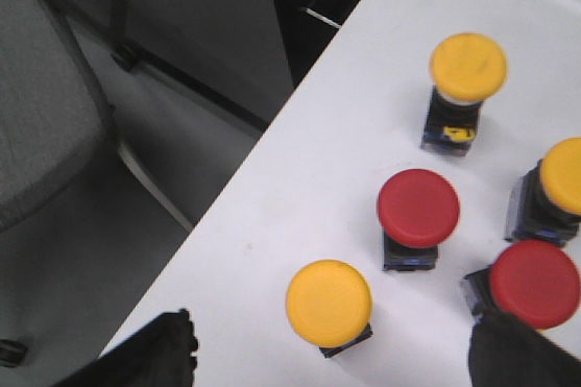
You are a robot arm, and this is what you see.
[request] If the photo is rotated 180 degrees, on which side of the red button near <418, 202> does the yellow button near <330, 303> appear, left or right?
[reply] right
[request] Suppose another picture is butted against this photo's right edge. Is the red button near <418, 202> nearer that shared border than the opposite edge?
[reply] yes
